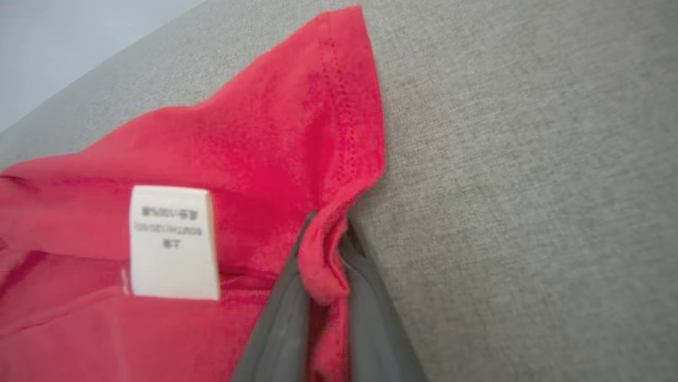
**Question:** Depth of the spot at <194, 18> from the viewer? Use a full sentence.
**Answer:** The z-distance from the camera to the spot at <194, 18> is 22.7 cm.

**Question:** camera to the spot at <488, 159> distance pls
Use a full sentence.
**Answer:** Relative to the camera, the spot at <488, 159> sits at a depth of 8.8 cm.

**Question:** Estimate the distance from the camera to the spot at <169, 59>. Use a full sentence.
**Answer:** In this image, the depth of the spot at <169, 59> is roughly 19.5 cm.

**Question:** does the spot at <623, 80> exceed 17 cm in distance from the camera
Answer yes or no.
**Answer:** No.

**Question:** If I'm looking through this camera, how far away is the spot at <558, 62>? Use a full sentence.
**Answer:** From where the picture was taken, the spot at <558, 62> is about 9.4 cm away.

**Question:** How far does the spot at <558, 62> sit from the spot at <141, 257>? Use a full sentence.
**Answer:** Taking depth into account, the spot at <141, 257> and the spot at <558, 62> are 15.6 cm apart.

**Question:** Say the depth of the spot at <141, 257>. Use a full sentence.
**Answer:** From the lens, the spot at <141, 257> is about 7.3 cm away.

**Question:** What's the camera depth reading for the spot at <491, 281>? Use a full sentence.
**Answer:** The estimated depth of the spot at <491, 281> from the camera is 7.4 cm.

